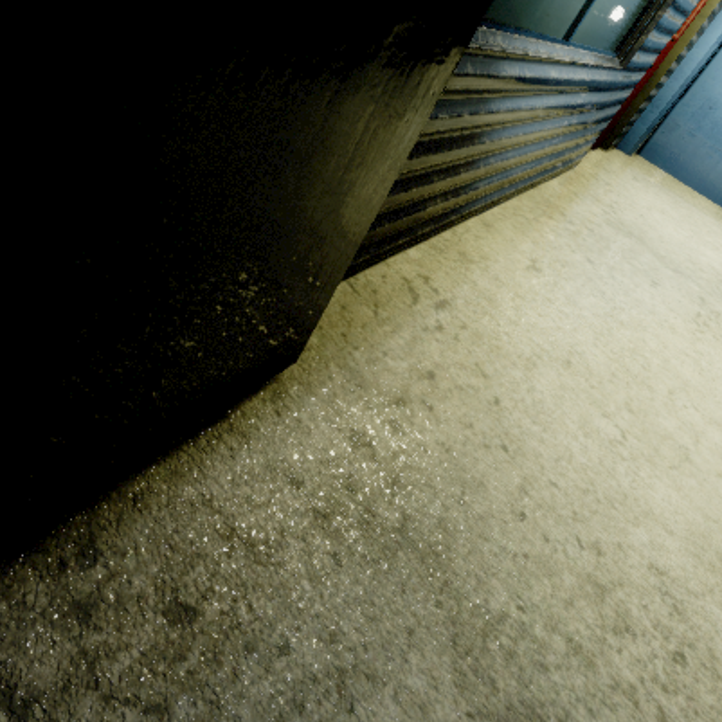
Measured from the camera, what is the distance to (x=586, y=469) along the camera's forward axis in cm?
220

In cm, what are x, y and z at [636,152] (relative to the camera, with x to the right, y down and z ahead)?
(370, -284, 759)

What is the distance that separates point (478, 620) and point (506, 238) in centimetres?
244

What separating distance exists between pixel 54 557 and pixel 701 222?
22.5ft

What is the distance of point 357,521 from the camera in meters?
1.59

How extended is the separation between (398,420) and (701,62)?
7.05 m

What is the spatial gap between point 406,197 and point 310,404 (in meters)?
0.96

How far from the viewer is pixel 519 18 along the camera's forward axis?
2.22m

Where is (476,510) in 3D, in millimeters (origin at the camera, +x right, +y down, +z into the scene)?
(343, 438, 1809)

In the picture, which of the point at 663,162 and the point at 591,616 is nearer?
the point at 591,616

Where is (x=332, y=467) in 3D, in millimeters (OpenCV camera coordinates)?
(-85, 291, 1672)

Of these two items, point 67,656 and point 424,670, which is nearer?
point 67,656

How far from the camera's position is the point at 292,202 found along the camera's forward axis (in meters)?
1.09

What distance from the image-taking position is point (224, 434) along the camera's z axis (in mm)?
1580

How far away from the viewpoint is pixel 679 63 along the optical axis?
21.6 feet

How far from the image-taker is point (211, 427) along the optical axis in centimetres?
158

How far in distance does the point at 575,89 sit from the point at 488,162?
0.92 meters

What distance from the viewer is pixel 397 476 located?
1759 millimetres

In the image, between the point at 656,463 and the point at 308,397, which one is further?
the point at 656,463

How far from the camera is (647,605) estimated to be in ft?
6.09

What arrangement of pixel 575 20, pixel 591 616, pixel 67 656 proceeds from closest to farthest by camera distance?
pixel 67 656 < pixel 591 616 < pixel 575 20

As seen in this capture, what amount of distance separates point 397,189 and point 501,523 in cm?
120

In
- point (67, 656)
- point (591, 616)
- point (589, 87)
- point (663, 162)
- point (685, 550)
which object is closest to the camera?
point (67, 656)
